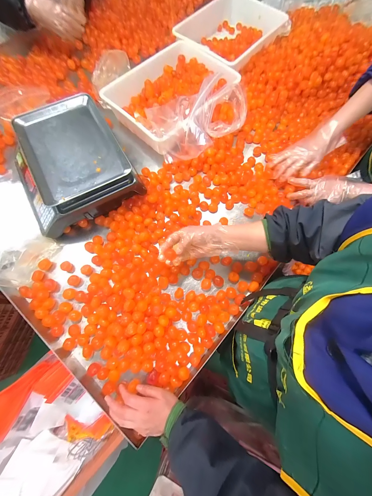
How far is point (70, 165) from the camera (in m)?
0.516
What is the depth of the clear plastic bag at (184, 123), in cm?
64.4
